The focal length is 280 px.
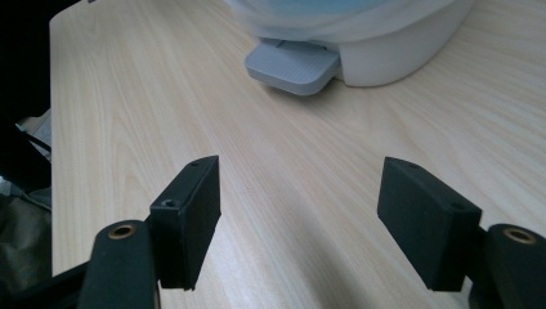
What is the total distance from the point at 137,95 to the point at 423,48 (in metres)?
0.252

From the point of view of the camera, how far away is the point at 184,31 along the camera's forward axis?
0.321 metres

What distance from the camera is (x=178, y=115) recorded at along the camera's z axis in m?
0.244

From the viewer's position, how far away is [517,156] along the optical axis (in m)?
0.150

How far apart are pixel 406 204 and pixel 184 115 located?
201mm

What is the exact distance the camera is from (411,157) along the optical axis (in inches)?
6.52

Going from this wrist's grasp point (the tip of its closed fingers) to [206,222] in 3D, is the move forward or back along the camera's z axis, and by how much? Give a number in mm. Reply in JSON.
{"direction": "back", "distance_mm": 27}

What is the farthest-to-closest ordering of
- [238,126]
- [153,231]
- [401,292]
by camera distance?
[238,126]
[401,292]
[153,231]

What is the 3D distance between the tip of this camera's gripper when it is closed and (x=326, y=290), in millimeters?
70

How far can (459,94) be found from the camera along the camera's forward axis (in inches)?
7.08

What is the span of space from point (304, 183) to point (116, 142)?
0.177 meters

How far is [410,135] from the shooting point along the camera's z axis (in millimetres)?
173

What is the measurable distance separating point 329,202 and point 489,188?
83 millimetres

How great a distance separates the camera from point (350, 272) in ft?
0.463

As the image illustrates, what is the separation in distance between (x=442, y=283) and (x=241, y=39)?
0.267m

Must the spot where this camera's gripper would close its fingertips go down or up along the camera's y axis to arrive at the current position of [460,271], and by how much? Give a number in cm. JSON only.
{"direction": "down", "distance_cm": 2.3}

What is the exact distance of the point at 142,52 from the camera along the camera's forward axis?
32.2cm

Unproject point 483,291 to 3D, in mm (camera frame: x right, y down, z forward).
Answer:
(47, 31, 62)

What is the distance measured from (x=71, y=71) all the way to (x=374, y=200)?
15.11 inches

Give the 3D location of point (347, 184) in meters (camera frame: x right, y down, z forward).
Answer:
(0.045, 0.018, 0.167)

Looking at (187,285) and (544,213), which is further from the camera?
(544,213)

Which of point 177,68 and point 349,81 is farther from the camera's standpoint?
point 177,68

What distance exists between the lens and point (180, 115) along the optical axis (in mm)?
243

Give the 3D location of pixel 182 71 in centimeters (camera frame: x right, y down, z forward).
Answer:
(-9.0, -8.3, 27.9)

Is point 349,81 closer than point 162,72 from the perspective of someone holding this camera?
Yes

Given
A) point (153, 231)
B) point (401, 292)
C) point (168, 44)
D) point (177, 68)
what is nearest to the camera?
point (153, 231)

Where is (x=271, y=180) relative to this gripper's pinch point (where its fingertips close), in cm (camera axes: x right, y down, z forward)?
(-1.0, 1.1, 7.0)
